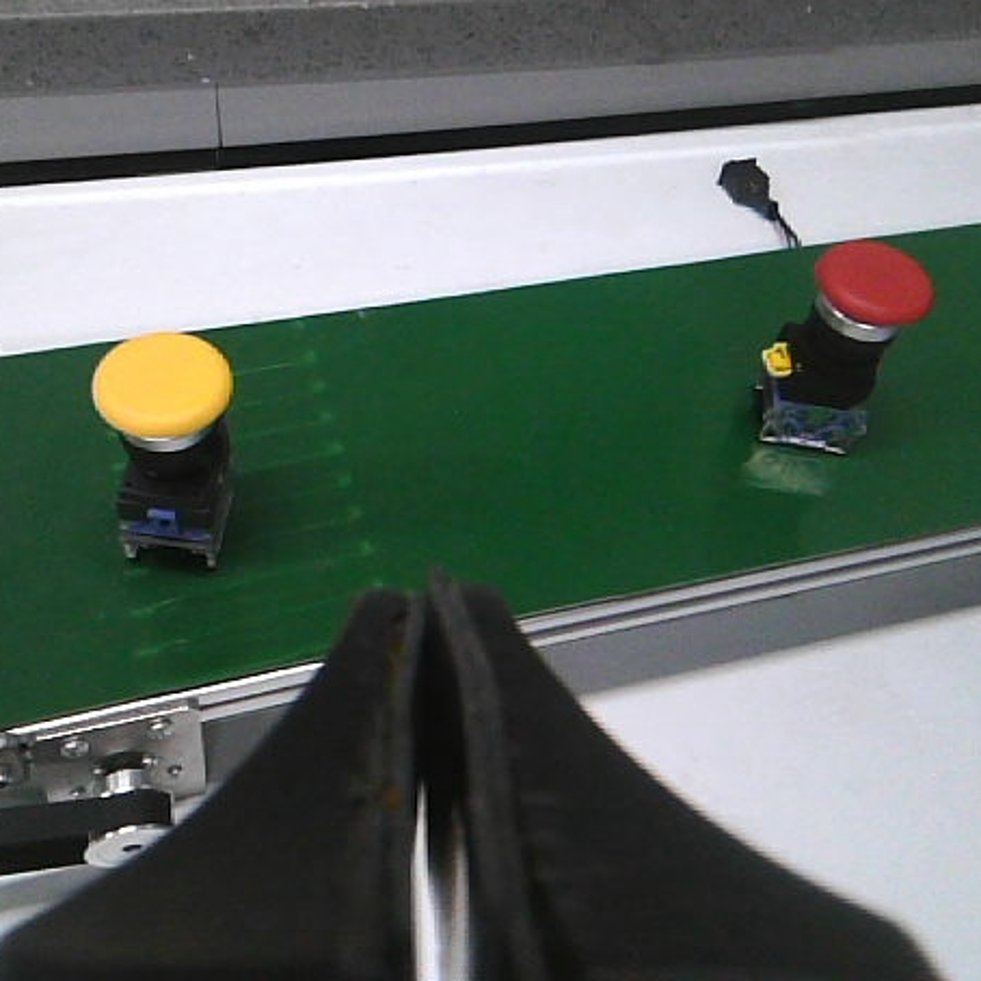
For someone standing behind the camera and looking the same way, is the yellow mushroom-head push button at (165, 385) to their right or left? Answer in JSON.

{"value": "left"}

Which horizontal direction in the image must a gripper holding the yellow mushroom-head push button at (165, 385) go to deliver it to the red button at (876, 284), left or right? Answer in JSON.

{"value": "right"}

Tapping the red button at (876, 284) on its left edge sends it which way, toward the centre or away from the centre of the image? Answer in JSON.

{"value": "away from the centre"}

